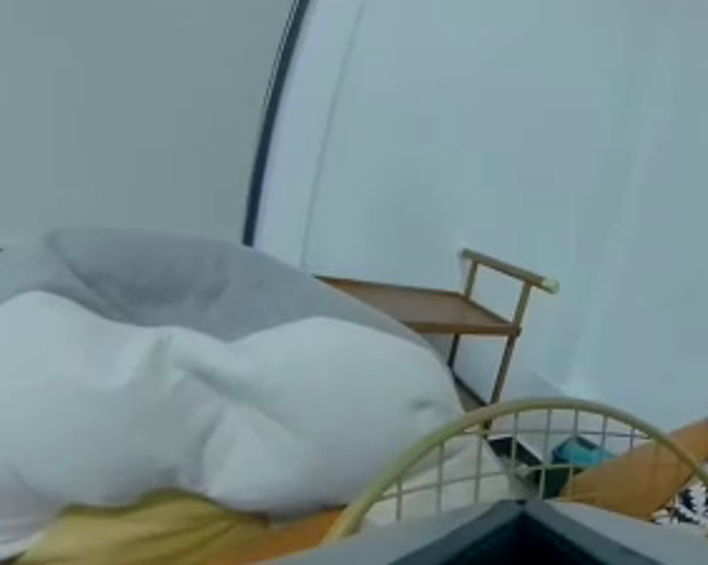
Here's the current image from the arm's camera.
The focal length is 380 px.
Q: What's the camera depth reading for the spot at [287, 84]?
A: 0.864 metres
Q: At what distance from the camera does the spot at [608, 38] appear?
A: 0.934 metres
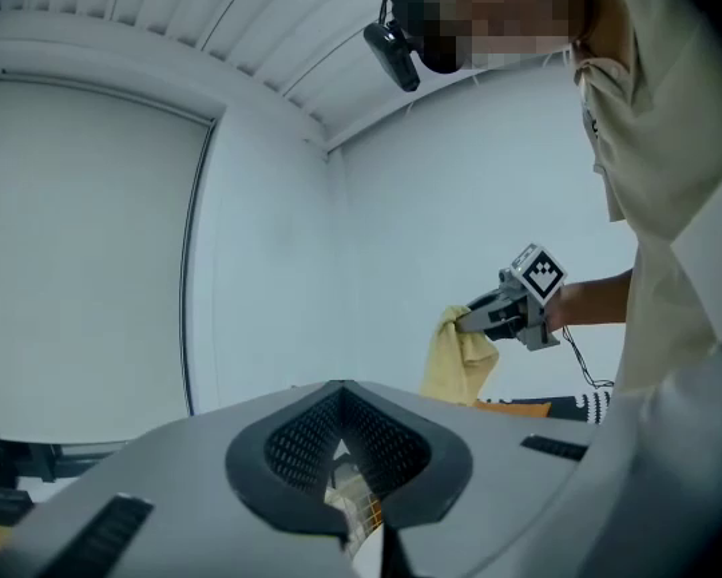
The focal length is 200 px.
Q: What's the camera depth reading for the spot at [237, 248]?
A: 0.991 metres
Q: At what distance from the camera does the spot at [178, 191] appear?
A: 0.783 metres
